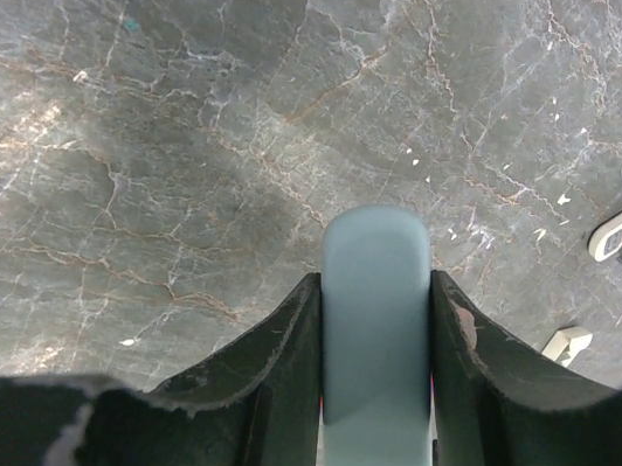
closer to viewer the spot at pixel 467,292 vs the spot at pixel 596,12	The spot at pixel 596,12
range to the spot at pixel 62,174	15.3 centimeters
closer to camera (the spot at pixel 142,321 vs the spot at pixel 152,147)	The spot at pixel 152,147
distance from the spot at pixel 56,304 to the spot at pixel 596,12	23.0 centimeters
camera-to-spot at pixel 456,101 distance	19.1 centimeters
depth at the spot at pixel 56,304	18.1 centimeters
